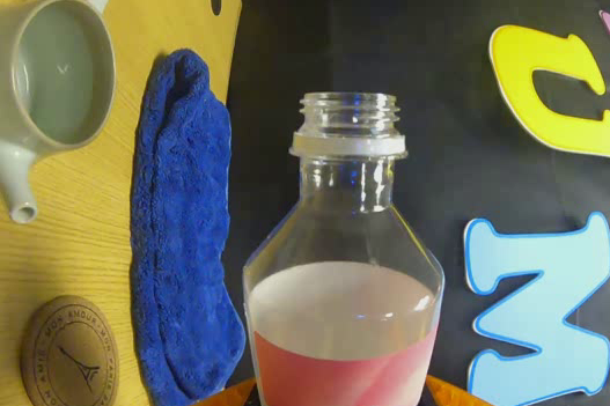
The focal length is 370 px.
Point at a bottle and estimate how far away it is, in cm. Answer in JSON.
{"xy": [340, 275], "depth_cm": 9.2}
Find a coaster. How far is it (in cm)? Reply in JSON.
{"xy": [68, 353], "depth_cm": 15.3}
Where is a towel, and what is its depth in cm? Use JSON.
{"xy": [186, 324], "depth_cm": 26.4}
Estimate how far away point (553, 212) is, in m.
0.502
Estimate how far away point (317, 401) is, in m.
0.095
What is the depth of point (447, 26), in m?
0.529
